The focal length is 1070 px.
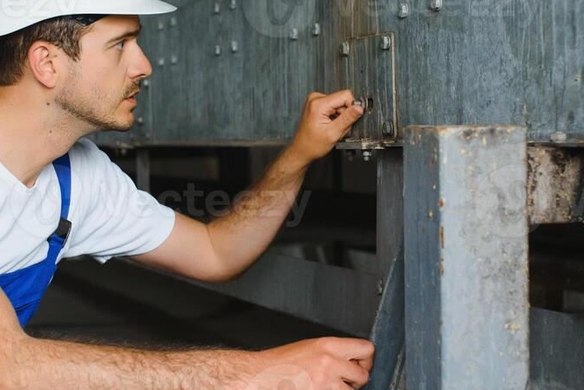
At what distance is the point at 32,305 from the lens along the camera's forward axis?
2.15 metres

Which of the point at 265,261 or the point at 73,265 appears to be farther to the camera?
the point at 73,265

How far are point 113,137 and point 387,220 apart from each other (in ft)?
6.59

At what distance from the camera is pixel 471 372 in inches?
59.1

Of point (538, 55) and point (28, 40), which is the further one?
point (28, 40)

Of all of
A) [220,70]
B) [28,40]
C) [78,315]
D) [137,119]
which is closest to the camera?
[28,40]

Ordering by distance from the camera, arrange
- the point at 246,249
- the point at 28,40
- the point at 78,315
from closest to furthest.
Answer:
the point at 28,40 < the point at 246,249 < the point at 78,315

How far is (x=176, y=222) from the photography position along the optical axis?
234 centimetres

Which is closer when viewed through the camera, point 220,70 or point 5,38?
point 5,38

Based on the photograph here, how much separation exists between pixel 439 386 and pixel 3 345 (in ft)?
2.23

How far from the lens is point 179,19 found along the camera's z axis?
3.20 meters

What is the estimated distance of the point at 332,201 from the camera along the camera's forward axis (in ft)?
18.3

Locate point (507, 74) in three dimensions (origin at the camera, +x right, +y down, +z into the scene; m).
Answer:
(0.34, -0.19, 1.68)

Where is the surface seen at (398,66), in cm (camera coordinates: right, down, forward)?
(20, -24, 202)

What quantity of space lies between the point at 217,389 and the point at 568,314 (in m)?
0.55

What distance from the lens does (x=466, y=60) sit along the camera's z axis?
5.89 feet

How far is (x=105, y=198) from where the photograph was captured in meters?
2.25

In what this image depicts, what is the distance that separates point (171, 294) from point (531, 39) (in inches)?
201

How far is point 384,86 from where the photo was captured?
6.79 ft

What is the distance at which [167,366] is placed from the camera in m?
1.70

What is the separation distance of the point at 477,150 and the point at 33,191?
93 centimetres

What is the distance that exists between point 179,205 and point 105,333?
29.4 inches

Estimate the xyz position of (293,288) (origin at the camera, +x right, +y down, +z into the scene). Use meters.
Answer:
(0.00, 0.22, 2.47)
